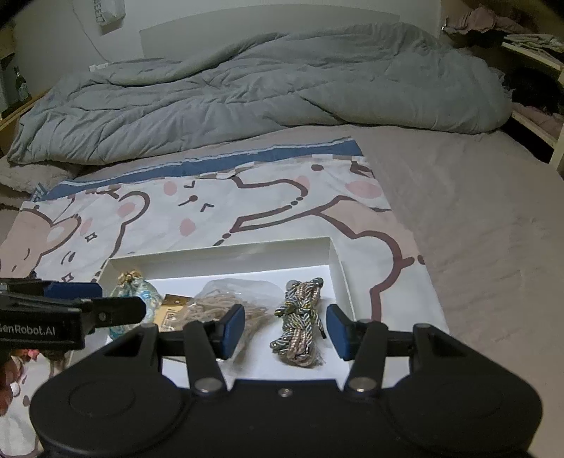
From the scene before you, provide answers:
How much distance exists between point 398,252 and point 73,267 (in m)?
0.54

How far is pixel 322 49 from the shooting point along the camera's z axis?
2.421 ft

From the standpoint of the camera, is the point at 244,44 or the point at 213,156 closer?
the point at 213,156

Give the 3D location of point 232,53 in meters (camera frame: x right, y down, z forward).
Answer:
(-0.214, -0.733, 0.791)

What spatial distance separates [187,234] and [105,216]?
227 mm

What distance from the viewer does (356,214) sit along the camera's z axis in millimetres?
389

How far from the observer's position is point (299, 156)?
51.1 centimetres

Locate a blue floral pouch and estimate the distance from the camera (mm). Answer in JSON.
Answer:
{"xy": [139, 290], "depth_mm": 293}

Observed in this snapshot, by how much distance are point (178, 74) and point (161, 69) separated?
0.10 metres

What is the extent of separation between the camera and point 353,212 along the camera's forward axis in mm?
392

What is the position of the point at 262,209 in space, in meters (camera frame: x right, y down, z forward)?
(-0.042, -0.059, 0.433)

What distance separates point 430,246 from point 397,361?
218 millimetres

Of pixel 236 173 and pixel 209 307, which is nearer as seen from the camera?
pixel 209 307

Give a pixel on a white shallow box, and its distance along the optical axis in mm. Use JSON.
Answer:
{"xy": [219, 255], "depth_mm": 325}

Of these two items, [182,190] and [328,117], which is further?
[328,117]

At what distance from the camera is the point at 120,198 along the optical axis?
1.587 ft

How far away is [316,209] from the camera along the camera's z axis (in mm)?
412

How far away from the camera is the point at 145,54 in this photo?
2.734 feet

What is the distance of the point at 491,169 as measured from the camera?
50.8 cm
